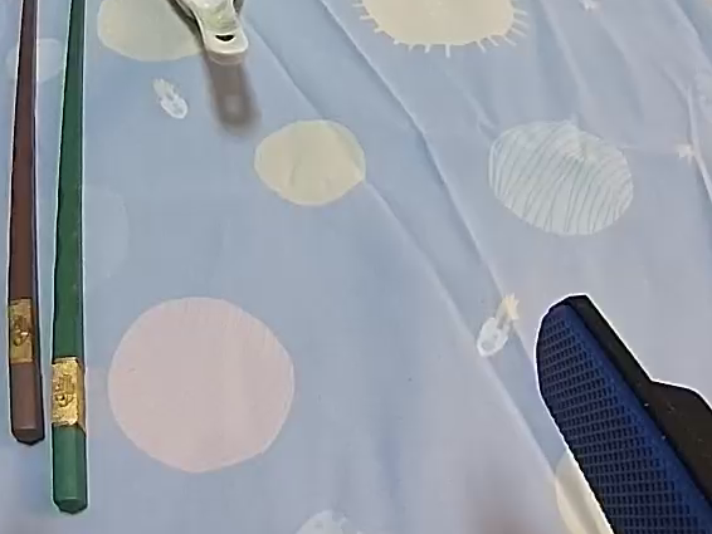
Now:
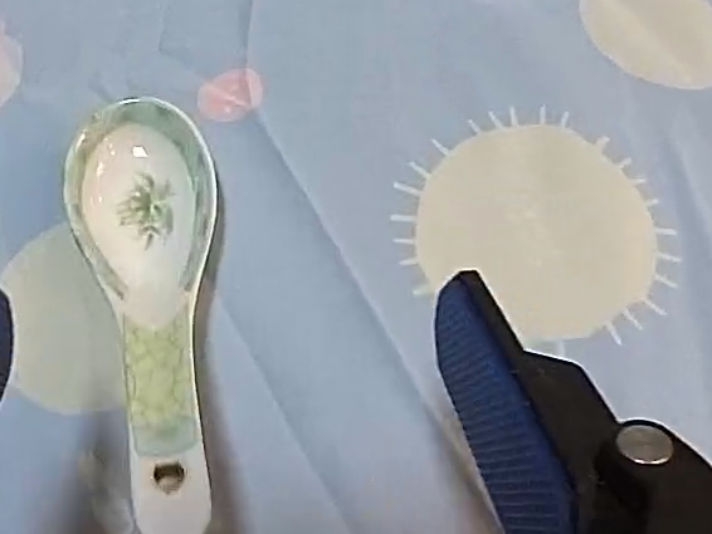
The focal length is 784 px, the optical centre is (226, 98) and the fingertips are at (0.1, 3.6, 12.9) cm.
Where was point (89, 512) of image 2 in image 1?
[159, 105]
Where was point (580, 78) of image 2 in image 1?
out of view
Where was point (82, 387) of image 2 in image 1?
[158, 50]
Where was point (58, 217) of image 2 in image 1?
out of view
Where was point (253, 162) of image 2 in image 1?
out of view
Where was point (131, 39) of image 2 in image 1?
out of view
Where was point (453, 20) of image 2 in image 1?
out of view
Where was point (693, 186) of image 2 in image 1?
out of view
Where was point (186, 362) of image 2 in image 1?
[226, 27]
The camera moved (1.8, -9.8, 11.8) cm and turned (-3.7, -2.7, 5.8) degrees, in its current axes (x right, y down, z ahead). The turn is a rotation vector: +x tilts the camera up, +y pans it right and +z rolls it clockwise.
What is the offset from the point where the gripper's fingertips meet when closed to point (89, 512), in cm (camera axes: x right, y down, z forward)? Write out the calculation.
Match in image 1: (159, 105)
Lens distortion: too large to triangulate
Estimated depth ≈ 14.4 cm
Right of the camera ≈ -2.8 cm
Down from the camera ≈ 8.6 cm
From the fingertips = (right, down, depth) − fingertips = (-2.8, 8.6, 14.4) − (0.1, 3.6, 12.9) = (-2.9, 5.0, 1.5) cm
Between the fingers? no
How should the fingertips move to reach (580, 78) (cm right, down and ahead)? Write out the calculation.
Match in image 1: out of view, so can't triangulate
Estimated depth ≈ 20.4 cm
Right of the camera ≈ 9.9 cm
Down from the camera ≈ -0.6 cm
From the fingertips = (right, down, depth) − fingertips = (9.9, -0.6, 20.4) − (0.1, 3.6, 12.9) = (9.8, -4.2, 7.5) cm
Between the fingers? no
